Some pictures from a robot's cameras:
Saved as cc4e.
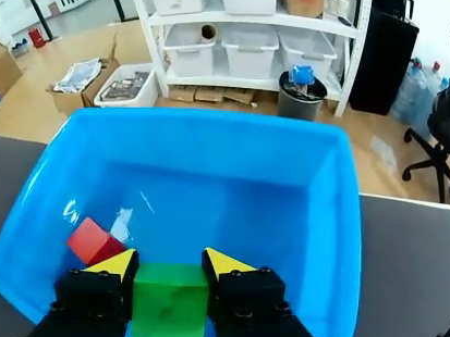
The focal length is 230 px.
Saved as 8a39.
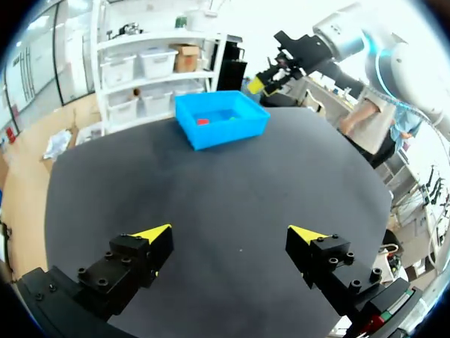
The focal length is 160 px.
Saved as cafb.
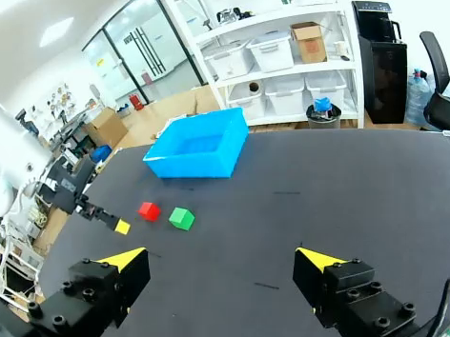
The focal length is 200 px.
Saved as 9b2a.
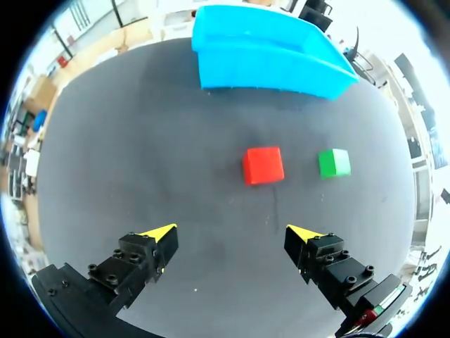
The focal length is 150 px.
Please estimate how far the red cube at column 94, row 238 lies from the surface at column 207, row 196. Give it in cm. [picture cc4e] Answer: Around 9.8 cm.
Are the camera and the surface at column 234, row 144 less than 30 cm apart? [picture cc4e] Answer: yep
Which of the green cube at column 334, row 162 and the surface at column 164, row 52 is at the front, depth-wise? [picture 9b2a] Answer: The green cube at column 334, row 162 is closer to the camera.
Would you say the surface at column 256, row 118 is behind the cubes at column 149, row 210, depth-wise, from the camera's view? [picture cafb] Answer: yep
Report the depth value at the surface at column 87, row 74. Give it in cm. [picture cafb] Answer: Somewhere near 364.2 cm.
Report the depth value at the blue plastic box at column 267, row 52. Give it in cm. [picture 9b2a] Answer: Roughly 11.0 cm from the viewpoint.
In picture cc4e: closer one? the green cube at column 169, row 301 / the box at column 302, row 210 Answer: The closer one is the green cube.
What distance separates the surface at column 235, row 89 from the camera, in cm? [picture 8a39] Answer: It's roughly 172.4 cm from the lens.
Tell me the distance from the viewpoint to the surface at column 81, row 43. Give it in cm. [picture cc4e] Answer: 211.2 cm or so.
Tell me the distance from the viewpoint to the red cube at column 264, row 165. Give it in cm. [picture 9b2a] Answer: The camera is 12.6 cm from the red cube at column 264, row 165.
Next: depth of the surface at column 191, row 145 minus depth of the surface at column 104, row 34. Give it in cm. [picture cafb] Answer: Just about -243.1 cm.
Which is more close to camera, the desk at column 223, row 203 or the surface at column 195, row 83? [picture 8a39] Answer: It's the desk at column 223, row 203.
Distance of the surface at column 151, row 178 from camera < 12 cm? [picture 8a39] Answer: nope
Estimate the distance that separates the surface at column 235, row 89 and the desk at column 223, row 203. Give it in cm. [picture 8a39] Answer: Around 176.3 cm.
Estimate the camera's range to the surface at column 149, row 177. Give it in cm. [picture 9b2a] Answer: I'd say 14.0 cm.
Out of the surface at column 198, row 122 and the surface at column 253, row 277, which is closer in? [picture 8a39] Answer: The surface at column 253, row 277 is nearer the lens.
